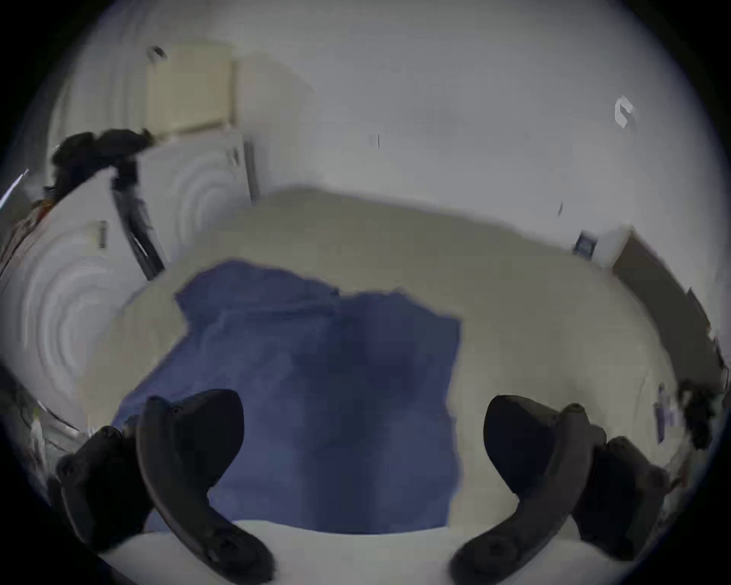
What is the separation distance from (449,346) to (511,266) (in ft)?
1.315

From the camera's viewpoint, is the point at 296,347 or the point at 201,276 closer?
the point at 296,347

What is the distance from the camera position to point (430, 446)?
213 millimetres

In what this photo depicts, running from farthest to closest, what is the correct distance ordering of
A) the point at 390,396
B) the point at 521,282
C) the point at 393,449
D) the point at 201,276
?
the point at 521,282, the point at 201,276, the point at 390,396, the point at 393,449

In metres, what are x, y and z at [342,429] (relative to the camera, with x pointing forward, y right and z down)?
(0.224, -0.029, 0.161)

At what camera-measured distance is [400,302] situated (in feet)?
1.259

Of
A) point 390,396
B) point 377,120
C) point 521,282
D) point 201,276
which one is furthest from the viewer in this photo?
point 377,120

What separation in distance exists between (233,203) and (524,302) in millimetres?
1128

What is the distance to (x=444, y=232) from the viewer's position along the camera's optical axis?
63.7cm

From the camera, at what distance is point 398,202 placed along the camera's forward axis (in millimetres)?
806

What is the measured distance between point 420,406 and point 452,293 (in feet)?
0.814

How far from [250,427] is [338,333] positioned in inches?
7.04

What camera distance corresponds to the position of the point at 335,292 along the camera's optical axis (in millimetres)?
385

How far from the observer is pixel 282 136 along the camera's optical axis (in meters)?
0.777

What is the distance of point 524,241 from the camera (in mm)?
724

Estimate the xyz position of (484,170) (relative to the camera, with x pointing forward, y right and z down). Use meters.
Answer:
(0.748, 0.512, -0.530)

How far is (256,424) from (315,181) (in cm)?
99.7

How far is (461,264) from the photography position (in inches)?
19.95

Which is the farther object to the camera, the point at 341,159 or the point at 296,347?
the point at 341,159

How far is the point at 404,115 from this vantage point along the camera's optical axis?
0.662 m

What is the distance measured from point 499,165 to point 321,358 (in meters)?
1.002

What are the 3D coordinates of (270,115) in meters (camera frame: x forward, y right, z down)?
(0.704, -0.434, -0.810)

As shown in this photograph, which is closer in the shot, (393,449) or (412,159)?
(393,449)
